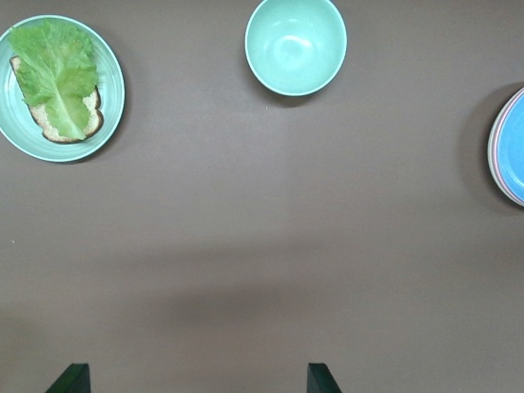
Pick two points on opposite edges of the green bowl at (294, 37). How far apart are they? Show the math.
True span ~ 13.5 cm
Edge pixels: (245, 48), (345, 48)
Span in pixels = 345 - 245 = 100 px
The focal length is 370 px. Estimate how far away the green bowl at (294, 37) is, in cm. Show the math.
Distance from the camera = focal length * true span / span in pixels = 370 * 13.5 / 100 = 50.0 cm
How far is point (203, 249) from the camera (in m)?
0.580
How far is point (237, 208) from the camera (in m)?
0.569
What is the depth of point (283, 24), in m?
0.519
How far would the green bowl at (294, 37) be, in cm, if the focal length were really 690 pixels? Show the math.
Distance from the camera = focal length * true span / span in pixels = 690 * 13.5 / 100 = 93.2 cm
